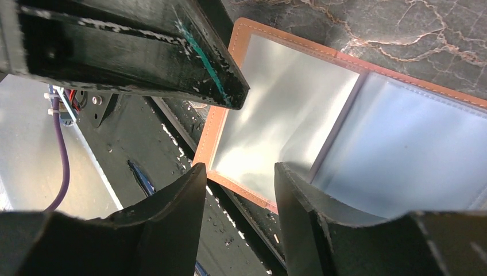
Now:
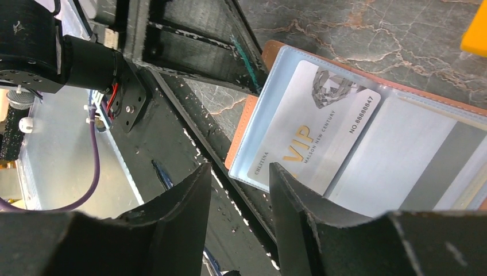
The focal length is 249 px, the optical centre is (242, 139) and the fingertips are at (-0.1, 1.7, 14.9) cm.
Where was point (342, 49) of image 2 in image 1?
[362, 28]
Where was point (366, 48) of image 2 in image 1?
[394, 26]
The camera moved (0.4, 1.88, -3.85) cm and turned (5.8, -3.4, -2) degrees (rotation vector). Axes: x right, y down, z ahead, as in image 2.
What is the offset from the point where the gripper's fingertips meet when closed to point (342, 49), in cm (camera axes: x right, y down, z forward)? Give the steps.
In image 1: (362, 28)
Lens distortion: small
Corrected for the turn = (362, 28) rotated by (-5.8, 3.4, 2) degrees = (379, 59)
Parallax in x = 379 − 342 = 37 px
Pixels from centre = 379 − 242 = 137 px
Depth = (focal length × move right − pixels from centre × move ahead) / parallax = (249 × 0.4 − 137 × (-3.85)) / 37 = (99.6 − (-527.45)) / 37 = 627.05 / 37 = 16.9 cm
Right of the camera = (x − centre x) × depth / focal length = (342 − 242) × 16.9 / 249 = 6.8 cm
Down from the camera = (y − centre y) × depth / focal length = (49 − 139) × 16.9 / 249 = -6.1 cm
Offset = (right, down, depth) − fingertips = (6.8, -6.1, 16.9) − (-0.1, 1.7, 14.9) = (6.9, -7.8, 2.0) cm
Between the fingers? no
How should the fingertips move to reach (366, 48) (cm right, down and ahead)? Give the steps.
In image 1: (394, 26)
Lens distortion: small
Corrected for the turn = (394, 26) rotated by (-5.8, 3.4, 2) degrees = (412, 57)
Parallax in x = 412 − 366 = 46 px
Pixels from centre = 412 − 242 = 170 px
Depth = (focal length × move right − pixels from centre × move ahead) / parallax = (249 × 0.4 − 170 × (-3.85)) / 46 = (99.6 − (-654.5)) / 46 = 754.1 / 46 = 16.4 cm
Right of the camera = (x − centre x) × depth / focal length = (366 − 242) × 16.4 / 249 = 8.2 cm
Down from the camera = (y − centre y) × depth / focal length = (48 − 139) × 16.4 / 249 = -6.0 cm
Offset = (right, down, depth) − fingertips = (8.2, -6.0, 16.4) − (-0.1, 1.7, 14.9) = (8.3, -7.7, 1.5) cm
Between the fingers? no
